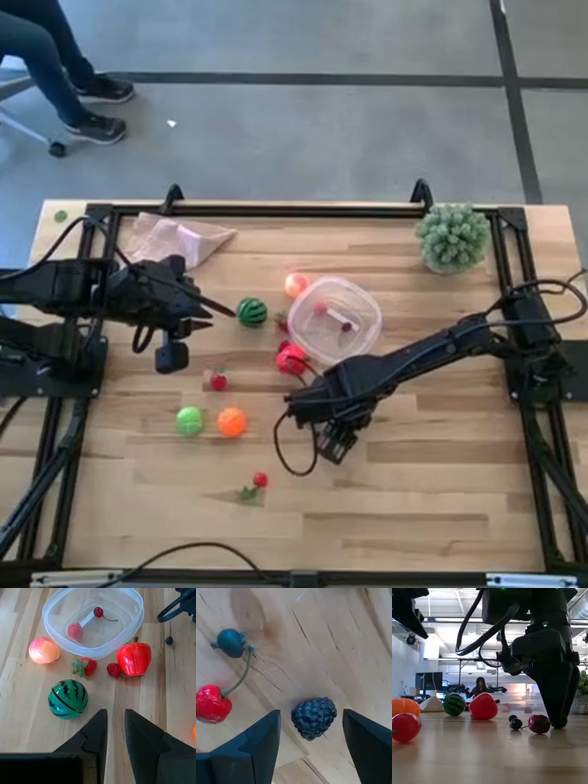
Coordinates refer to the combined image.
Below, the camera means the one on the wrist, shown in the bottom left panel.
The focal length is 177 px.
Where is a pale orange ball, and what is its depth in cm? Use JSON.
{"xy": [43, 650], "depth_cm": 31.0}
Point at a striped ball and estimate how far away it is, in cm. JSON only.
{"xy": [68, 698], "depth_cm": 25.0}
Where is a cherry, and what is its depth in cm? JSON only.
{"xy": [98, 612], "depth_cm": 36.2}
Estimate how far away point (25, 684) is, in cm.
32.8
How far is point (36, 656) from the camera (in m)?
0.313
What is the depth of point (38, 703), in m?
0.312
